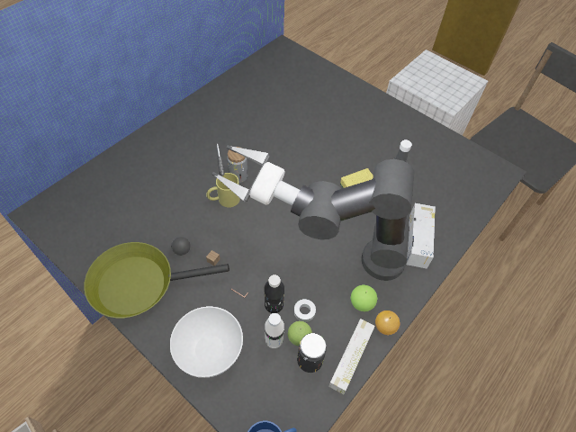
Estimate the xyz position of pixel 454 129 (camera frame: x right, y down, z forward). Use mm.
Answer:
(816, -427, 2315)

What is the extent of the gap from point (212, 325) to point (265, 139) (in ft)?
2.389

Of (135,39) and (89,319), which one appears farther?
(89,319)

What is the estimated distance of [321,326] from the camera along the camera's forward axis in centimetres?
132.1

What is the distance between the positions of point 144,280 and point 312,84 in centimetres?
103.1

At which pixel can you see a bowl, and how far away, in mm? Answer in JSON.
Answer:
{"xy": [206, 342], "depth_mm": 1280}

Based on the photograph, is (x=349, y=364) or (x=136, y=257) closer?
(x=349, y=364)

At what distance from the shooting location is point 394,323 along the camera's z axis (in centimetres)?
127.2

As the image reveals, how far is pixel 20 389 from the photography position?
206.3 cm

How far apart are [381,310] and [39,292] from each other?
1784mm

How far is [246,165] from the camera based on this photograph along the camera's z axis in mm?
1551

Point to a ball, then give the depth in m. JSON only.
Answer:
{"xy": [180, 246], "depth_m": 1.393}

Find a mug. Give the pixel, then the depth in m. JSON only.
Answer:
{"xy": [223, 194], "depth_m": 1.490}

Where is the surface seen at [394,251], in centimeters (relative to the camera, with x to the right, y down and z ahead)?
(29.1, 9.7, 128.6)

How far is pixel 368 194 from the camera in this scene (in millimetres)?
1136

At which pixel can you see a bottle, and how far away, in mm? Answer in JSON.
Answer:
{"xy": [274, 331], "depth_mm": 1191}

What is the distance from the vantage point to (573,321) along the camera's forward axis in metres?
2.325

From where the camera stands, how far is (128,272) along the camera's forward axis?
4.571ft

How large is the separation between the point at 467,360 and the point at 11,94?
2092mm

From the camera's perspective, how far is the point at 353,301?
1.320 metres
